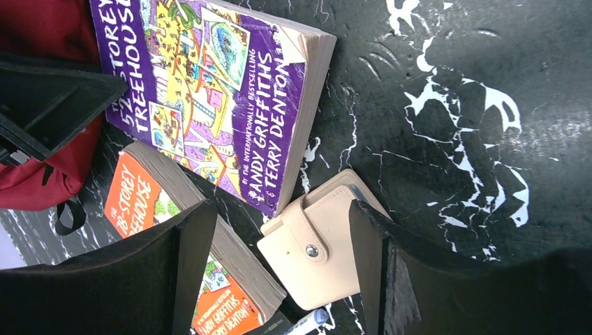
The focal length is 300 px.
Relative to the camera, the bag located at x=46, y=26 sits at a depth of 24.8 cm.
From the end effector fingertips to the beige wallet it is 7.7 cm.
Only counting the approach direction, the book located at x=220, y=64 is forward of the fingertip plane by 9.8 cm.
